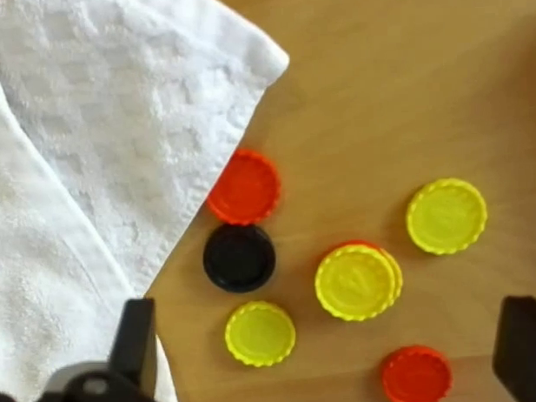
Is the breadth of the black disc smaller than 0.05 m?
=> yes
How far off is the stacked discs from whoever took this picture? Give it in m.
=> 0.263 m
What's the distance between the stacked discs located at (356,282) and the white towel located at (42,99)? Give it in m.
=> 0.145 m
For this image, determine the depth of the black disc. Give it in m.
=> 0.275 m
